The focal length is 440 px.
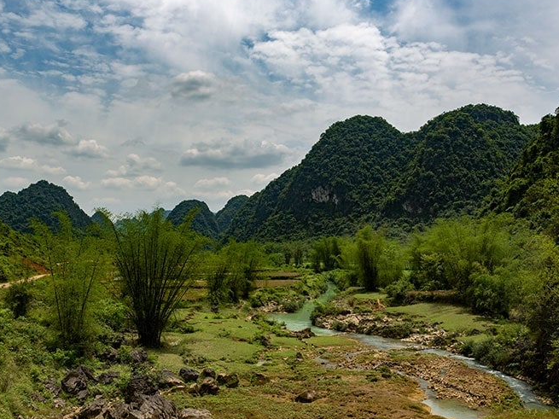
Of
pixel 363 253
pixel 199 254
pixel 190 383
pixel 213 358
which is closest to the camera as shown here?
pixel 190 383

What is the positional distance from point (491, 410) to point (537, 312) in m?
5.17

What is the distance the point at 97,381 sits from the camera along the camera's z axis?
16.4 metres

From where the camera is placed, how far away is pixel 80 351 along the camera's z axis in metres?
18.9

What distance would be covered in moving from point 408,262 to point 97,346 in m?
43.1

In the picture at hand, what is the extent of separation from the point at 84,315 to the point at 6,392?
6.65 m

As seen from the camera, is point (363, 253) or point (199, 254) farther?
point (363, 253)

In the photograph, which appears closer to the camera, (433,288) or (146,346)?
(146,346)

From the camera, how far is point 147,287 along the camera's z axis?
76.9 ft

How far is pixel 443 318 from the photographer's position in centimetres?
3292

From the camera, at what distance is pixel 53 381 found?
1532 centimetres

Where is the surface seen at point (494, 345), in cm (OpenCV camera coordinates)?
(1098, 693, 2228)

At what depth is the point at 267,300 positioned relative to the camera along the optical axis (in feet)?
155

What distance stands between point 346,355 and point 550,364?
1125 centimetres

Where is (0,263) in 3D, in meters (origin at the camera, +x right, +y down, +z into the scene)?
(-19.03, 3.67, 31.26)

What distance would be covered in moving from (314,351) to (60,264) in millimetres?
14622

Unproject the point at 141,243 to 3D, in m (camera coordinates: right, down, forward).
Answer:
(-7.06, 1.75, 23.10)

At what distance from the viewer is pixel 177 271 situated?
24235 mm

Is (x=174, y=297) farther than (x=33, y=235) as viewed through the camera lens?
Yes

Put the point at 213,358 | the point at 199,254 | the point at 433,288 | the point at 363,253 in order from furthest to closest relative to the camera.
1. the point at 363,253
2. the point at 433,288
3. the point at 199,254
4. the point at 213,358

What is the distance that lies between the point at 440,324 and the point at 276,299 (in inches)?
798

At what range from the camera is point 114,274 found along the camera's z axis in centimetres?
2609

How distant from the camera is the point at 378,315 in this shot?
37.3 m
